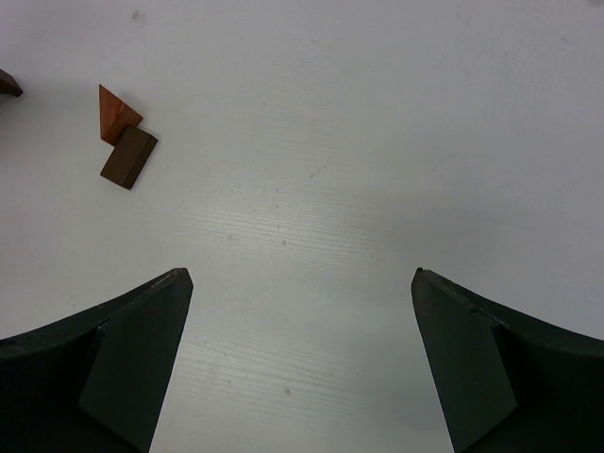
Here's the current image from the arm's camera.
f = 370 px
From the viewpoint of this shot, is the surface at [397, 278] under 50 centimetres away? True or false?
True
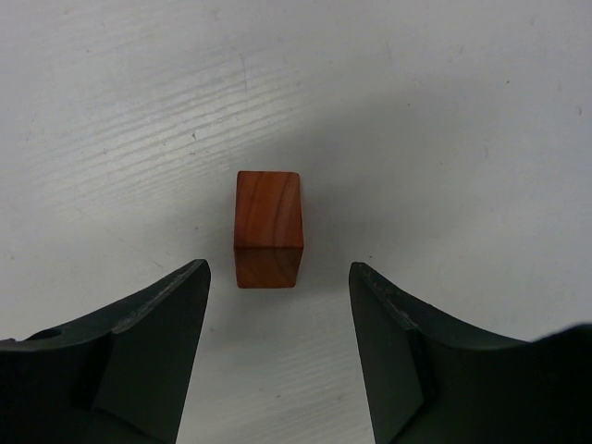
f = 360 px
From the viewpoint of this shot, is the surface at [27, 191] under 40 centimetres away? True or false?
True
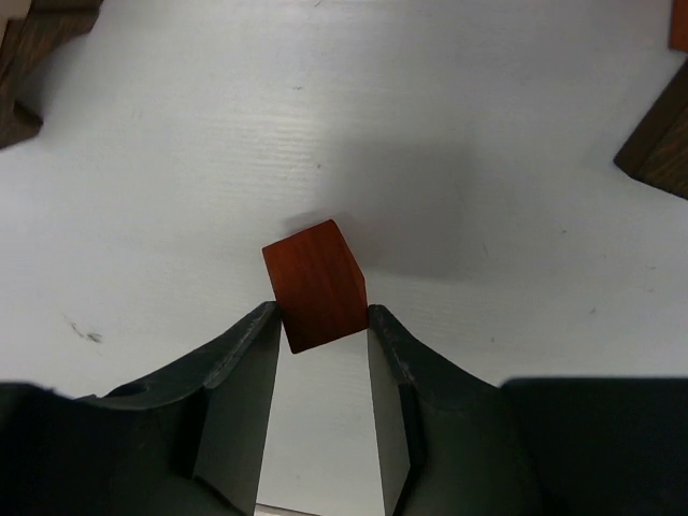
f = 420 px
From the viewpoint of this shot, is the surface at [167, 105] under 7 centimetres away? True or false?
False
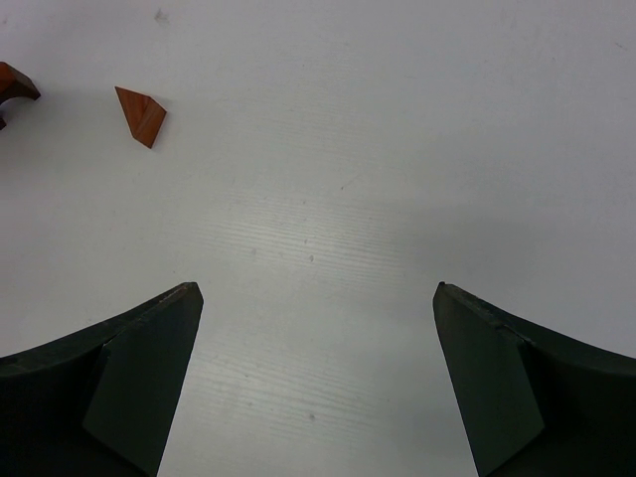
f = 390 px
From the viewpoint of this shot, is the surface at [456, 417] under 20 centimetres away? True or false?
False
